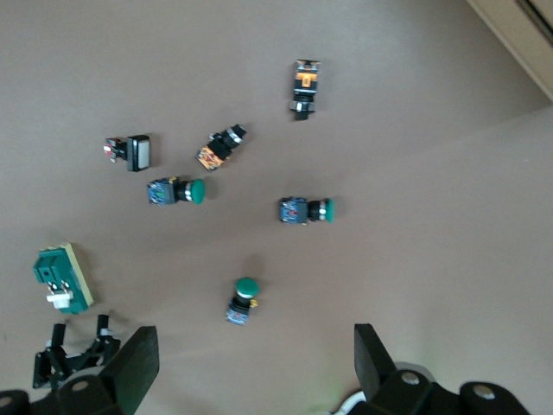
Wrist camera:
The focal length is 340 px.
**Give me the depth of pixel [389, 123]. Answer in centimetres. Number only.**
47.5

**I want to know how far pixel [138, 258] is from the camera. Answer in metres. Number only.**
0.569

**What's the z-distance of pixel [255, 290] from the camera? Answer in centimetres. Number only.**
55.2

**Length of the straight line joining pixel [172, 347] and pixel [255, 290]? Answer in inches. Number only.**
8.8

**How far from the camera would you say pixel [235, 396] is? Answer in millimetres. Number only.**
666

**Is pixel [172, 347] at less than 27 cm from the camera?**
no

